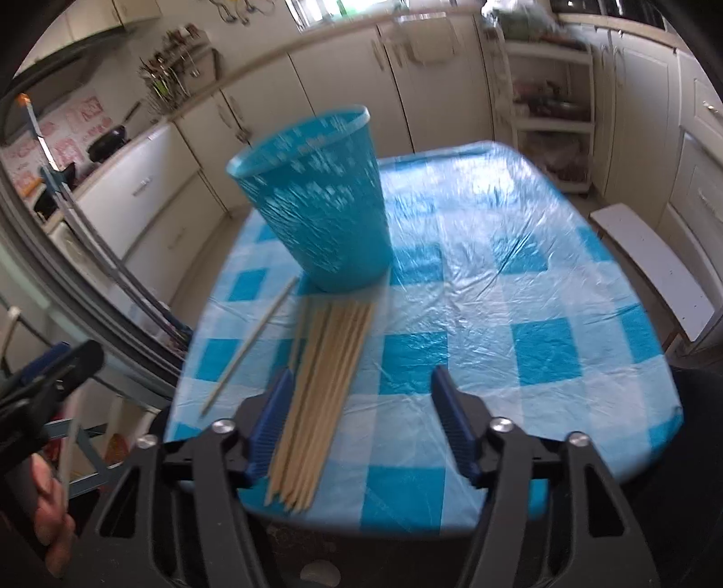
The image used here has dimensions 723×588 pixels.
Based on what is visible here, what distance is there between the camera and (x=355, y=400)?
0.21 meters

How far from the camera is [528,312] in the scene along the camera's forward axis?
0.21m

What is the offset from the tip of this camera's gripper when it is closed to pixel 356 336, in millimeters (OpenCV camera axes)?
(-5, -6, 120)

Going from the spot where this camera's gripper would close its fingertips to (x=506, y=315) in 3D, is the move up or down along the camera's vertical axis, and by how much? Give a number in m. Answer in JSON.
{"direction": "up", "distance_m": 0.026}

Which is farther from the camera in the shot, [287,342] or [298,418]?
[287,342]

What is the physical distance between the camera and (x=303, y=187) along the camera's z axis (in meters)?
0.18

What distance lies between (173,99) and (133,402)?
182.1 cm

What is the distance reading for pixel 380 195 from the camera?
23.9 cm

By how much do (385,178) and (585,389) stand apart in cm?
39.4

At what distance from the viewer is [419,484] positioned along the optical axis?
6.10 inches

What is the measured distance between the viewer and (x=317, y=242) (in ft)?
0.76

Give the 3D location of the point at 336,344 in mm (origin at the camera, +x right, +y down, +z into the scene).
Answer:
(-22, 38, 248)

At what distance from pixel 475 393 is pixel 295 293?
21.7cm

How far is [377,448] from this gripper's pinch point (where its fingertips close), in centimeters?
8.6

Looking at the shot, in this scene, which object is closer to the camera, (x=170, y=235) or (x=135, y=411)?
(x=135, y=411)

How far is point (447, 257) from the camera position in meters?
0.28

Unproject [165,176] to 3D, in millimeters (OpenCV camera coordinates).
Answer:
(-932, -601, 974)

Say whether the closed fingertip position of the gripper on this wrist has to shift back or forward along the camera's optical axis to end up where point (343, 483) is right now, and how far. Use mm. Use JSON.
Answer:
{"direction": "forward", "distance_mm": 40}

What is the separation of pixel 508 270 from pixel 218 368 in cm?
32.0

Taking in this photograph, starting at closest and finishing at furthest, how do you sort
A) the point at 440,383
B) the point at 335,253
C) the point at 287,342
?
the point at 440,383 → the point at 335,253 → the point at 287,342

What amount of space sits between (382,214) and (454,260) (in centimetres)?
8.8

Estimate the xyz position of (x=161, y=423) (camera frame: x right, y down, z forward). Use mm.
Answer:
(-291, 175, 298)

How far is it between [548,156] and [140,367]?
4.414ft

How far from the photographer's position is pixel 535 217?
0.27 meters

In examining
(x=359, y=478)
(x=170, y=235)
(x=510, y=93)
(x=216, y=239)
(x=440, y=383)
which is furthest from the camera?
(x=216, y=239)

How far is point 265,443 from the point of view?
80mm
